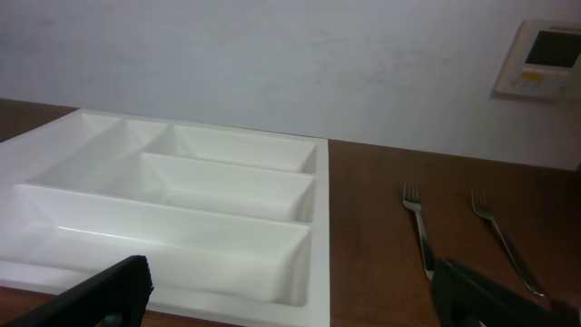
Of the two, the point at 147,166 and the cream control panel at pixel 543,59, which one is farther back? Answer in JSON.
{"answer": "cream control panel at pixel 543,59"}
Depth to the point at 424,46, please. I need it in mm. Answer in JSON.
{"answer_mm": 533}
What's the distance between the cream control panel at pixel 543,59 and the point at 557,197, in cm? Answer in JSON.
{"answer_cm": 24.0}
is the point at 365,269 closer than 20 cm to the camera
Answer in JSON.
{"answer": false}
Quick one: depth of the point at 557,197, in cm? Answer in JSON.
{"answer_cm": 50.0}
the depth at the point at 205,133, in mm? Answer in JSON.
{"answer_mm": 491}
